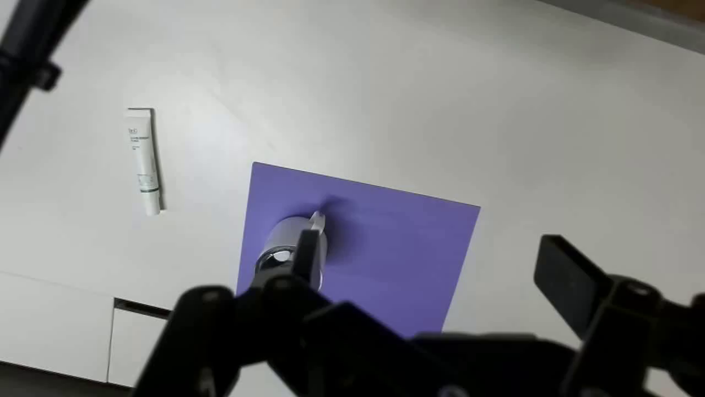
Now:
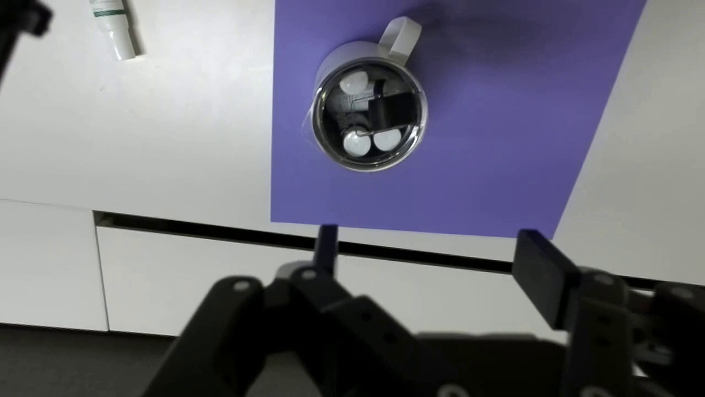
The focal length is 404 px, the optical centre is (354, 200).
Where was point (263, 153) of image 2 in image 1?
[232, 273]
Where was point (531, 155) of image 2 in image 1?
[412, 292]
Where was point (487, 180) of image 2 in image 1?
[383, 305]
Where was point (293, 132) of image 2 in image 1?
[253, 262]
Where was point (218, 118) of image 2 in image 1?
[206, 249]
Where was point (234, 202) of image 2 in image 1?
hidden
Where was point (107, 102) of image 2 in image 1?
[138, 233]
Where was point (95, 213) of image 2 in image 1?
[115, 299]
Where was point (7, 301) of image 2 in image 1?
[40, 353]
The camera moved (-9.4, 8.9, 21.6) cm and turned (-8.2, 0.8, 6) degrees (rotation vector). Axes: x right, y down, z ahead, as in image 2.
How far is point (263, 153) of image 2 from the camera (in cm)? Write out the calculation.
Match in image 1: (232, 273)
Lens distortion: small
Corrected for the turn = (232, 273) rotated by (8.2, -0.8, -6) degrees = (233, 227)
Parallax in y = 227 − 153 = 74 px
Pixels from centre = 227 − 200 = 27 px
Depth = (focal length × move down − pixels from centre × move ahead) / parallax = (404 × 8.9 − 27 × 21.6) / 74 = (3595.6 − 583.2) / 74 = 3012.4 / 74 = 40.7 cm
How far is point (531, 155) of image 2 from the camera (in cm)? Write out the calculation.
Match in image 1: (412, 292)
Lens distortion: small
Corrected for the turn = (412, 292) rotated by (8.2, -0.8, -6) degrees = (411, 227)
Parallax in x = 411 − 531 = -120 px
Pixels from centre = 411 − 354 = 57 px
Depth = (focal length × move right − pixels from centre × move ahead) / parallax = (404 × (-9.4) − 57 × 21.6) / (-120) = (-3797.6 − 1231.2) / (-120) = -5028.8 / (-120) = 41.9 cm
